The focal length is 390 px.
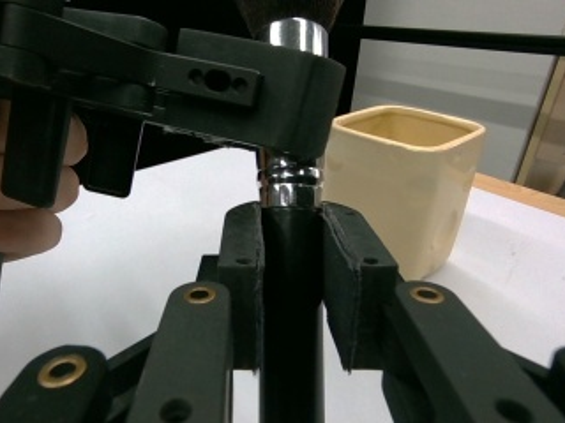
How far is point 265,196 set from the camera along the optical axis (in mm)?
88

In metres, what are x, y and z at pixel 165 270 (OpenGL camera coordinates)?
(-0.091, -0.046, -0.290)

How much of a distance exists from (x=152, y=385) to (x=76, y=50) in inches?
2.72

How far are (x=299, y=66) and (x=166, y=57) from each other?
3.3 centimetres

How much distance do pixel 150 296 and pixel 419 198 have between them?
188 mm

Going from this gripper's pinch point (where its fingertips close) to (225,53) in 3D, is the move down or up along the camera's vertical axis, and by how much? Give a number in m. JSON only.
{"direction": "up", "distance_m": 0.038}

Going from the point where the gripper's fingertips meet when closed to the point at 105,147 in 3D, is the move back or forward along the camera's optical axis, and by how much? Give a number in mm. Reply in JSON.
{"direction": "forward", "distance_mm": 32}

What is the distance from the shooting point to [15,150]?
9.5 centimetres

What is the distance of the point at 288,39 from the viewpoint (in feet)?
0.288

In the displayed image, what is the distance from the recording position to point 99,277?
0.280m

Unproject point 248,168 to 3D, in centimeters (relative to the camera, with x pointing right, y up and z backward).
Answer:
(-4.3, 5.3, -46.8)

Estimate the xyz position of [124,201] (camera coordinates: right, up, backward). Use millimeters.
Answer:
(-163, 10, -385)

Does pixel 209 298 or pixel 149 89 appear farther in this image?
pixel 149 89

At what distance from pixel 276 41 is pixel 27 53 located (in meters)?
0.053

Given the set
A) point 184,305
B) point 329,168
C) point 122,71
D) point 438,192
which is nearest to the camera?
point 184,305

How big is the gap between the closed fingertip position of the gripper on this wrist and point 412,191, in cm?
13.9

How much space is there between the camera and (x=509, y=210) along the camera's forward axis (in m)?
0.388

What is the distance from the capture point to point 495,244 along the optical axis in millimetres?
336

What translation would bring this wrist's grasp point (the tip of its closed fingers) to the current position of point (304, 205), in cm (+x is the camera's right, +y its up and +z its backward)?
(0.4, 0.8, 2.6)

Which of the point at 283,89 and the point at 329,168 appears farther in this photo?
the point at 329,168

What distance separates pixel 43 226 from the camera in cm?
14.2

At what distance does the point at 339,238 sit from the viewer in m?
0.082

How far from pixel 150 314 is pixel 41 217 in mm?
127

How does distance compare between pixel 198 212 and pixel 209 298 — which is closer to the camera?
pixel 209 298

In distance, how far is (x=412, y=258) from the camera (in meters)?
0.257

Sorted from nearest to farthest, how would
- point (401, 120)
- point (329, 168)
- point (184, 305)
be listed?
point (184, 305) → point (329, 168) → point (401, 120)

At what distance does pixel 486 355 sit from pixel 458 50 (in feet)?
5.076
